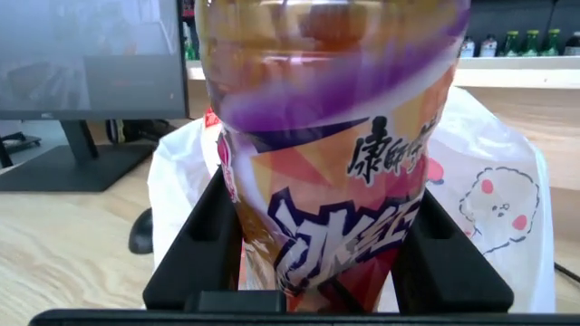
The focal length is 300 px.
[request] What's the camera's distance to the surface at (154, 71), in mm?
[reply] Roughly 448 millimetres
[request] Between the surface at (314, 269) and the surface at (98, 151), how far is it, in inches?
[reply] Roughly 24.9 inches
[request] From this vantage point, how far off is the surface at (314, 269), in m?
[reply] Roughly 0.079 metres
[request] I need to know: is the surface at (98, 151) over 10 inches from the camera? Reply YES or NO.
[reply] YES
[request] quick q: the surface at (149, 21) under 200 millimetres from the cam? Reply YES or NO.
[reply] NO
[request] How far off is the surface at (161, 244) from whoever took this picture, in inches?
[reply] Roughly 7.9 inches
